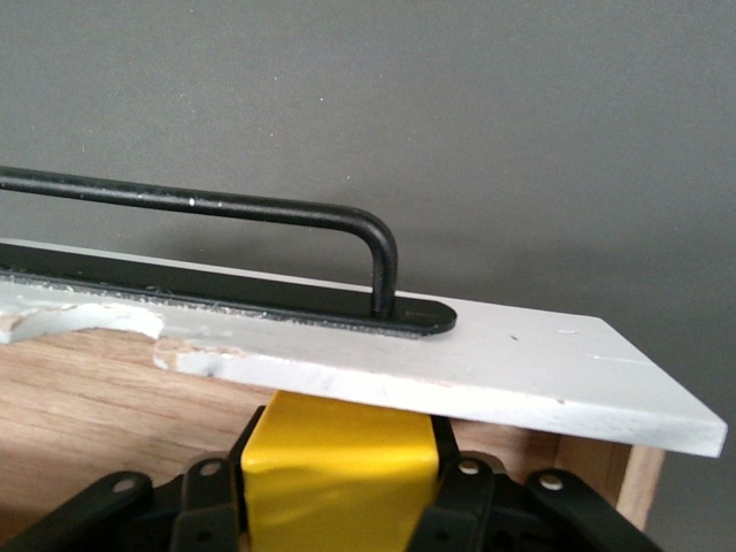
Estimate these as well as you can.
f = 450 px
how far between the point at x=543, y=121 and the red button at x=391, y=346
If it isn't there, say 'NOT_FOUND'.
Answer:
NOT_FOUND
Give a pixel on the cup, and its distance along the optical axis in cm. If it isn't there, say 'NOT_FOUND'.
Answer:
NOT_FOUND
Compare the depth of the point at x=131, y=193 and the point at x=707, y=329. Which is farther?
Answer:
The point at x=707, y=329
